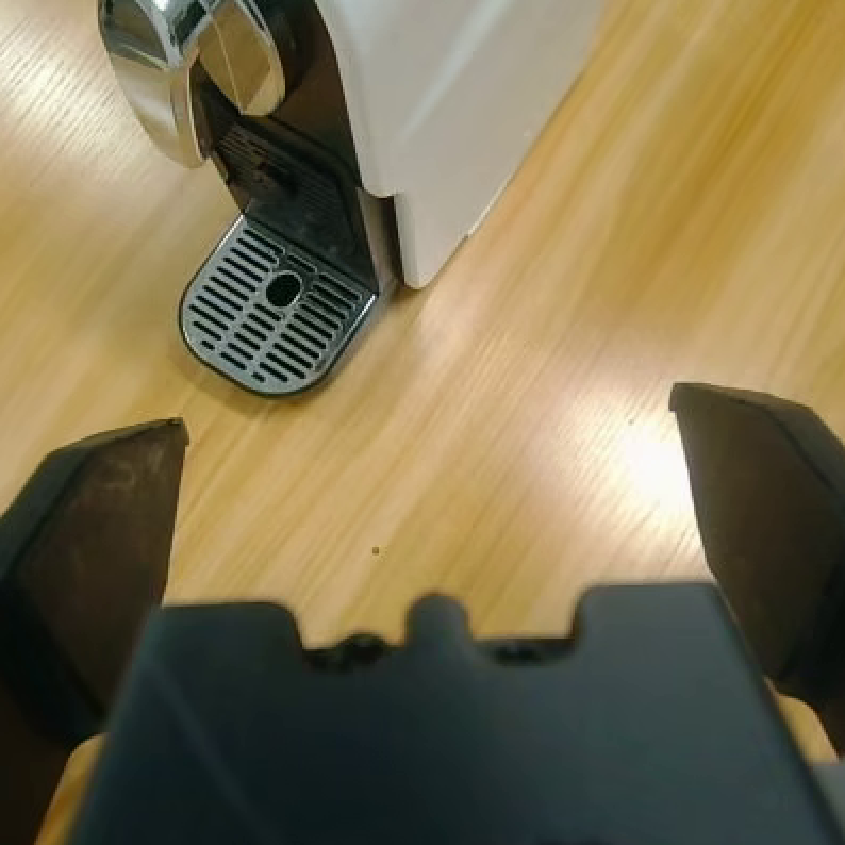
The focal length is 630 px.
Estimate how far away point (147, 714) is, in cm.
5.0
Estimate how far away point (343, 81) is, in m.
0.18
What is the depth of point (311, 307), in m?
0.31
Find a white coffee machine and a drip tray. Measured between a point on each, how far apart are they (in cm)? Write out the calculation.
White coffee machine: at (369, 69), depth ≈ 17.4 cm
Drip tray: at (269, 318), depth ≈ 31.3 cm
Offset in the image plane ≈ 7.0 cm
Depth offset = 31.3 − 17.4 = 13.9 cm
Distance = √(offset in the image plane² + depth offset²) = √(7.0² + 13.9²) = 15.6 cm
